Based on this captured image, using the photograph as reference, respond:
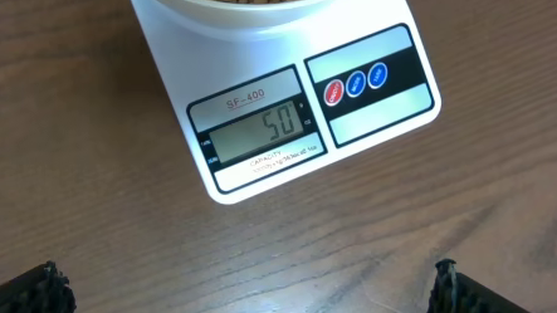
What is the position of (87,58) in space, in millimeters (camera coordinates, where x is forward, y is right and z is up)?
(243, -118, 61)

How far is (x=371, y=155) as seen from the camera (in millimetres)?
265

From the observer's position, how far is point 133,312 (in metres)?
0.239

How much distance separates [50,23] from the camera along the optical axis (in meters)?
0.241

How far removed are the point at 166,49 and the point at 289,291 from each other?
0.162 m

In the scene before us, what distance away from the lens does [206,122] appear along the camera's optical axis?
0.761 ft

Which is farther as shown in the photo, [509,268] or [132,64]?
[509,268]

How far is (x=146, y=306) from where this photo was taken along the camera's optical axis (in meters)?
0.240

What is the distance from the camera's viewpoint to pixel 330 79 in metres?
0.243

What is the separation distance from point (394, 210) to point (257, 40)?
0.446 feet

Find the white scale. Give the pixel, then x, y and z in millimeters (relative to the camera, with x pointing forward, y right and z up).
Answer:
[282,84], at (239, 2, 42)

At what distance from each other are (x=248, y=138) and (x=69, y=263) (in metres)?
0.130

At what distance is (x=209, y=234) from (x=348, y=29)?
0.149m

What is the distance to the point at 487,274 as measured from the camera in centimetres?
27.1

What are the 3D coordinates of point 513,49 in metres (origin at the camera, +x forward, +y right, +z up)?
(0.283, 0.158, 0.072)

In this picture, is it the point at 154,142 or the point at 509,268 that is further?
the point at 509,268

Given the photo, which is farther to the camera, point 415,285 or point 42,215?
point 415,285

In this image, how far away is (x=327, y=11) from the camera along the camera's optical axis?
243mm
